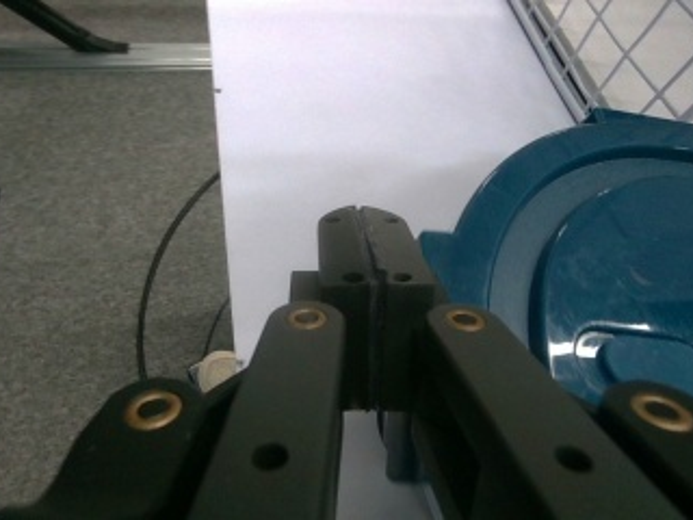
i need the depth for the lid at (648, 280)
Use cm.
11.5 centimetres
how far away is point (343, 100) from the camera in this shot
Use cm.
21.1 centimetres
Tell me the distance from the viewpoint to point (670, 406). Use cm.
6.2 centimetres
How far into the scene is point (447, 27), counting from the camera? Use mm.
254 millimetres
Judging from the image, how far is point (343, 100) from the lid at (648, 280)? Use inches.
5.6 inches
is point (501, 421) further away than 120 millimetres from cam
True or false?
false
